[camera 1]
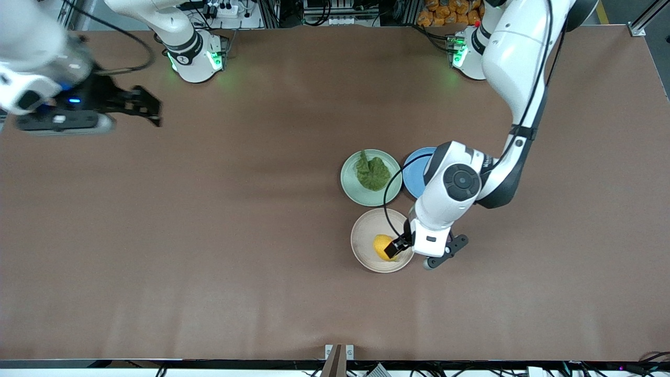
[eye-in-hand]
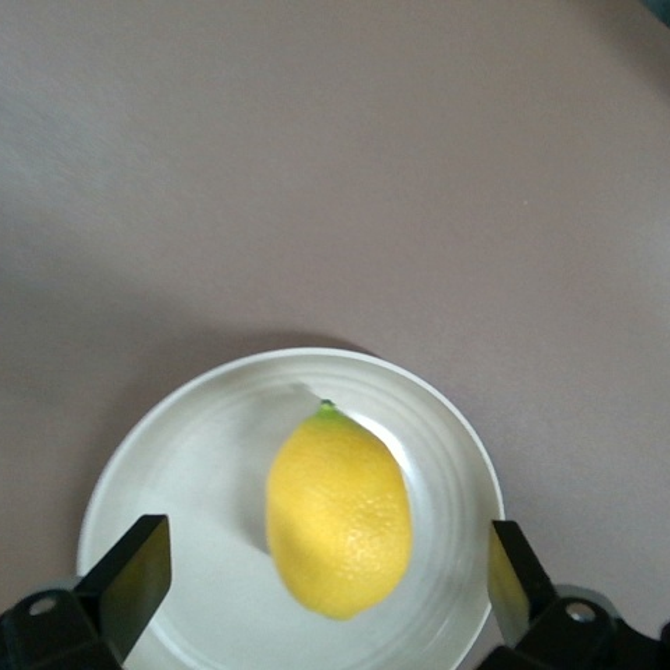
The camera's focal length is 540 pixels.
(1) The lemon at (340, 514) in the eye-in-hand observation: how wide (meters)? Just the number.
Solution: 0.073
